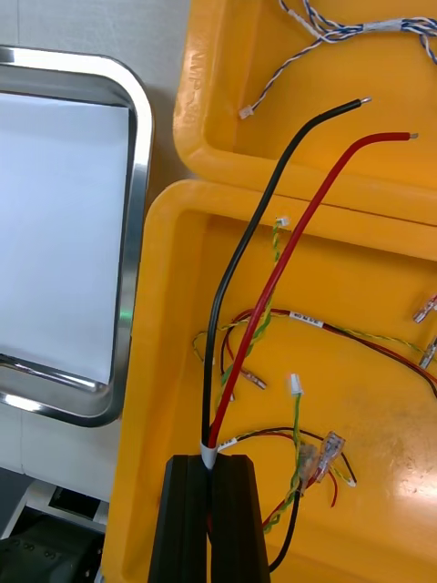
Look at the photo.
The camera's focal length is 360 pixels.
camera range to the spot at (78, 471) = 33.9 centimeters
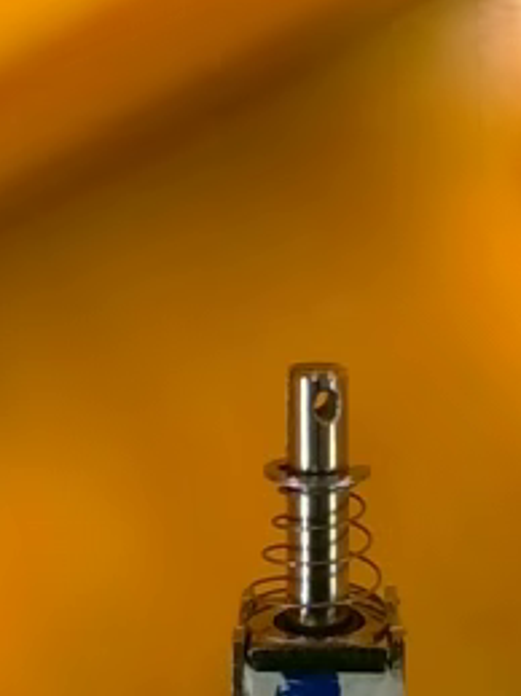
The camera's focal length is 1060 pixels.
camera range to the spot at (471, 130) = 12.1 centimeters
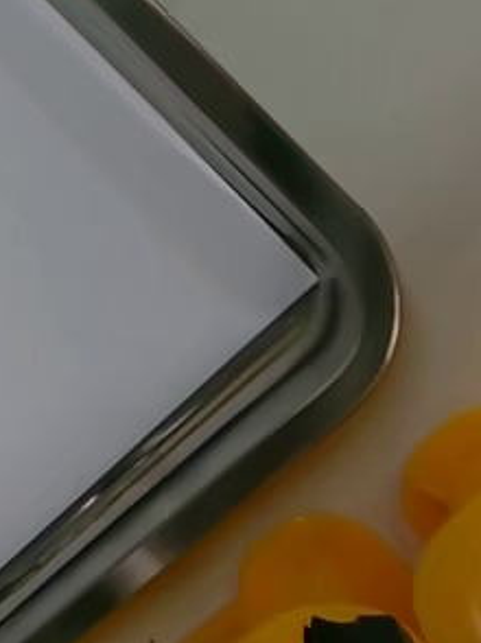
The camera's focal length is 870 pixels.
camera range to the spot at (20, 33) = 25.3 centimeters
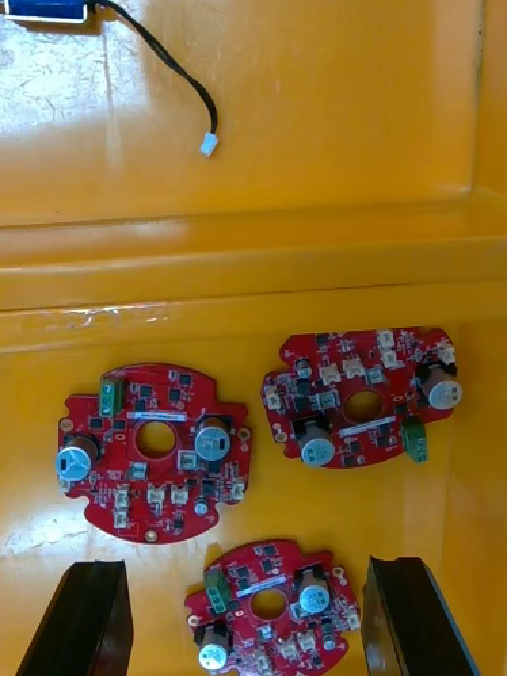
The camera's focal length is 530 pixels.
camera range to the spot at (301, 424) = 25.3 centimeters
